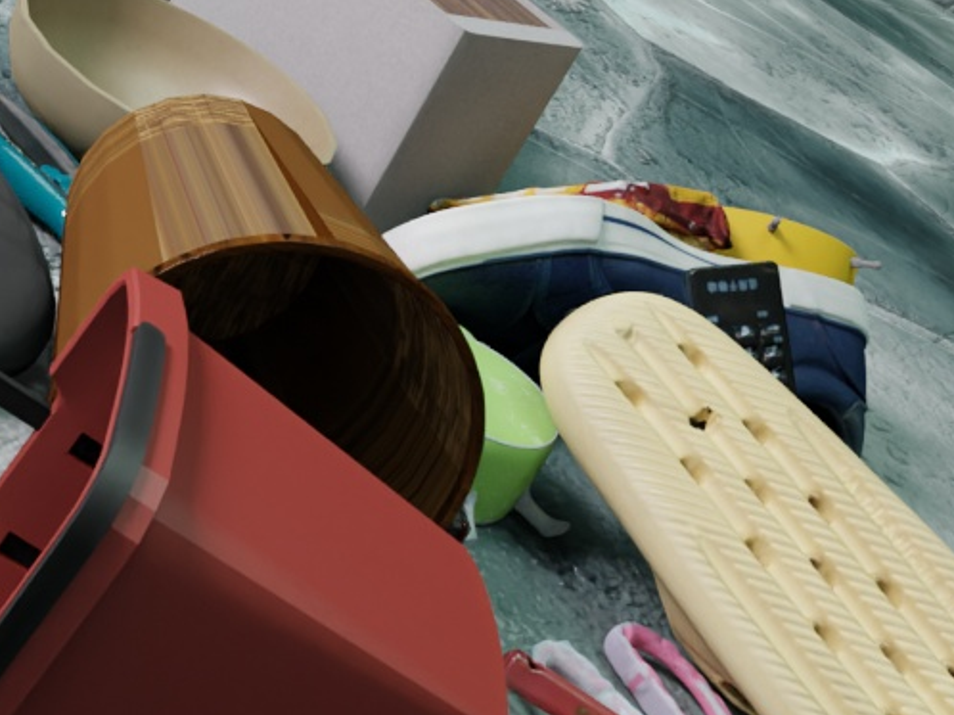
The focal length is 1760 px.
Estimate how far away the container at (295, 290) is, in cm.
58.9
